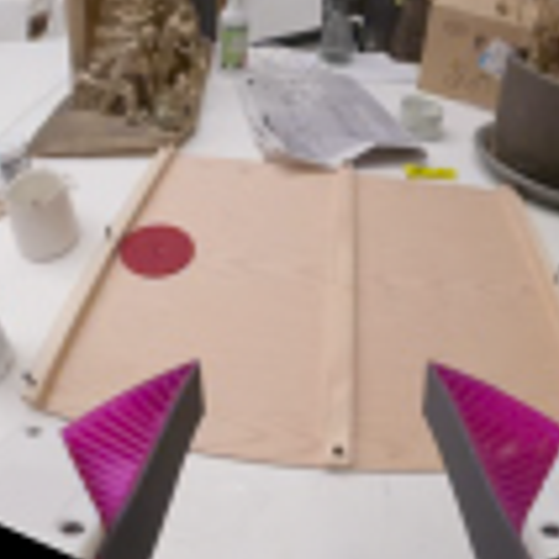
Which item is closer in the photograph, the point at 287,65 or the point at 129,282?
the point at 129,282

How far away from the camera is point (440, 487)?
34.8 centimetres

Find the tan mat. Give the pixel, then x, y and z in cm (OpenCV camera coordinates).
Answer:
(350, 308), at (7.3, 3.1, 47.4)

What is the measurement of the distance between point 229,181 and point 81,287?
281 mm

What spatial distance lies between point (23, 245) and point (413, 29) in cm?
227.2

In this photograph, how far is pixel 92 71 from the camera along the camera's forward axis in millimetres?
705

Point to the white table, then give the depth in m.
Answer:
[255,519], 0.331 m

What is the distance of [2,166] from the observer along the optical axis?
0.596 meters

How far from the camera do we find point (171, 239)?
0.554 metres

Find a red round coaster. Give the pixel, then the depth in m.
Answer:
[160, 250], 0.539 m

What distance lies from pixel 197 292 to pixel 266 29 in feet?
5.252

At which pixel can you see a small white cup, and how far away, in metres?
[44, 213], 0.477 metres

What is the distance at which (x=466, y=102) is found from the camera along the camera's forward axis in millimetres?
947

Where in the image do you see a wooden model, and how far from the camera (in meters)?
(134, 34), 0.709 meters

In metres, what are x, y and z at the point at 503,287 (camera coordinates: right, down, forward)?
(0.275, 0.018, 0.525)

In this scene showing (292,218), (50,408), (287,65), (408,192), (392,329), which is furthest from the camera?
(287,65)

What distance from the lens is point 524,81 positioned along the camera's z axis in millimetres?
586

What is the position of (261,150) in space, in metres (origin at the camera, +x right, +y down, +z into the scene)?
(-0.032, -0.206, 0.722)

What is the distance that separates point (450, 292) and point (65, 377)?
0.427m

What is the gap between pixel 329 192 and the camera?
2.132 ft

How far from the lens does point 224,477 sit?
1.168ft

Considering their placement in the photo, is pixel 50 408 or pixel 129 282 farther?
pixel 129 282
